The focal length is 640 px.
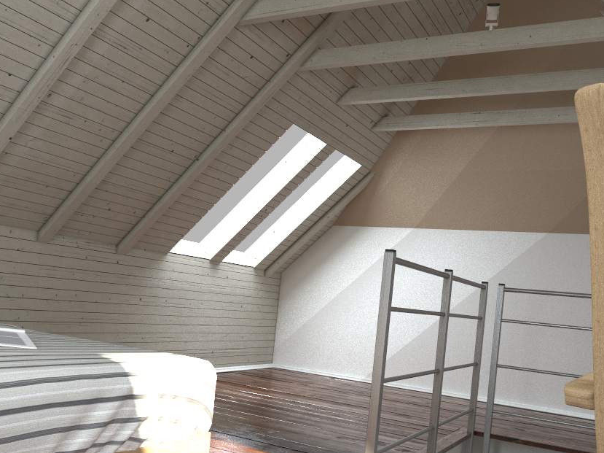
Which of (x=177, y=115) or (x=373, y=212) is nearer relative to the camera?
(x=177, y=115)

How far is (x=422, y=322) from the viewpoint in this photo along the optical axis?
16.8 ft

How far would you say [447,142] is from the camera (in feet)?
15.7

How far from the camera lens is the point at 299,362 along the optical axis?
555 cm

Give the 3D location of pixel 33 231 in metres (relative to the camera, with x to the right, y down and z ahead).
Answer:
(-1.43, 0.03, 3.36)

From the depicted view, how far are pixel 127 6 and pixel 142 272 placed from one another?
6.22ft

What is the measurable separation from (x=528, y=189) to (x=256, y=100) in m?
2.22

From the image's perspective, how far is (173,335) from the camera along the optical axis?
4.42m

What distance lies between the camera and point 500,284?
3.56 metres

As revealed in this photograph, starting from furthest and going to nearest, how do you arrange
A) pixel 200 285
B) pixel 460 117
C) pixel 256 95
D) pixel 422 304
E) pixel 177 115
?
1. pixel 422 304
2. pixel 200 285
3. pixel 460 117
4. pixel 256 95
5. pixel 177 115

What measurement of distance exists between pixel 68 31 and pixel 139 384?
5.78 feet

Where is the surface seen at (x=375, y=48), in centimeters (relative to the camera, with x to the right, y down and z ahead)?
(37, -90, 338)

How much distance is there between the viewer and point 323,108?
4.10m

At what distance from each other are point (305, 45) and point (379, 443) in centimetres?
207

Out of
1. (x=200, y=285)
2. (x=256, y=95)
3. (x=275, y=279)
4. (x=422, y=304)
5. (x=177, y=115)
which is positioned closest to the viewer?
(x=177, y=115)

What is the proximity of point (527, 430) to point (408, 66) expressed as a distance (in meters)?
2.38

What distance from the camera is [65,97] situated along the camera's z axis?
2835 millimetres

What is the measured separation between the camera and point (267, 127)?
3.90 meters

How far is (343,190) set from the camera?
518 centimetres

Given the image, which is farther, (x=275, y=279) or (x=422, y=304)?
(x=275, y=279)

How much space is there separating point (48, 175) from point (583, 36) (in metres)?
2.53

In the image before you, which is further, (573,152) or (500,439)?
(573,152)

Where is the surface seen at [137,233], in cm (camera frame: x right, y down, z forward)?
(-100, 4, 388)
